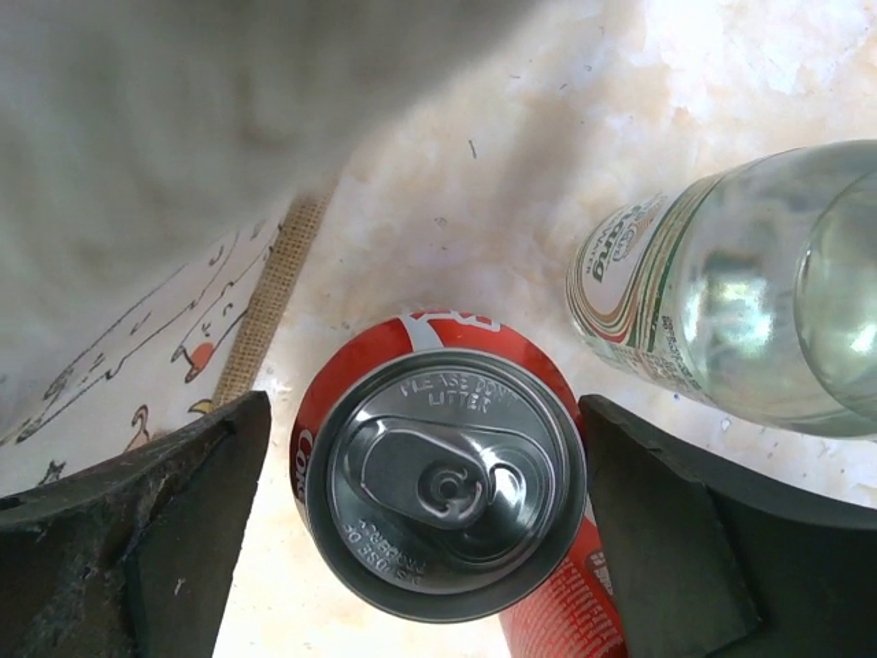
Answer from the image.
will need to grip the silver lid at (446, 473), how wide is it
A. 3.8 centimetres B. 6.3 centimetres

B.

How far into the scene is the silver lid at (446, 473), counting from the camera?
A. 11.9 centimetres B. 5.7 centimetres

A.

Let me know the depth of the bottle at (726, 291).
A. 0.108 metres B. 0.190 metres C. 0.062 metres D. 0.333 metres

A.

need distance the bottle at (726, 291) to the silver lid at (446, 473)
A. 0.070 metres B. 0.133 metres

A.

